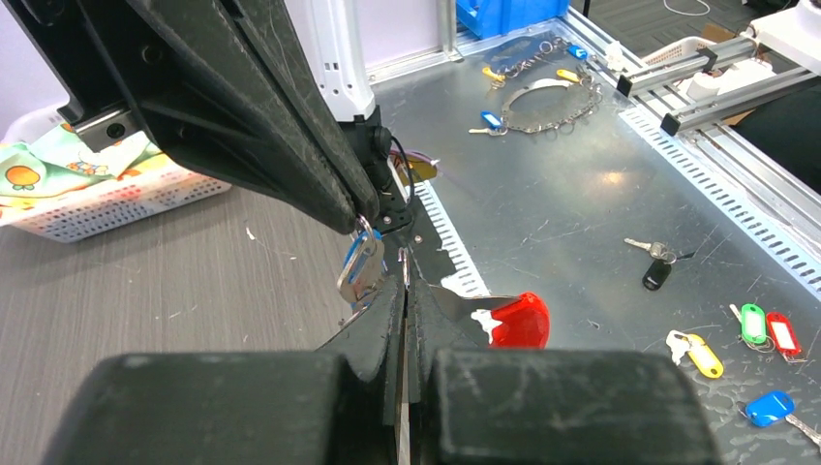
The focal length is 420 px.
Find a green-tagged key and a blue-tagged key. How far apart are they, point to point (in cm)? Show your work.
Green-tagged key: pixel (753, 324), depth ≈ 45.4 cm
Blue-tagged key: pixel (771, 407), depth ≈ 40.2 cm
Difference in the image plane ≈ 7.5 cm
Depth difference = 45.4 - 40.2 = 5.2 cm
Distance = √(difference in the image plane² + depth difference²) = √(7.5² + 5.2²) = 9.1 cm
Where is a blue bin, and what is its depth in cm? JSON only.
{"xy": [491, 18], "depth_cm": 82.5}
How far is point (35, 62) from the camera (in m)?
0.647
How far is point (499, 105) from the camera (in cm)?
72.9
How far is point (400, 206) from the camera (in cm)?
60.5
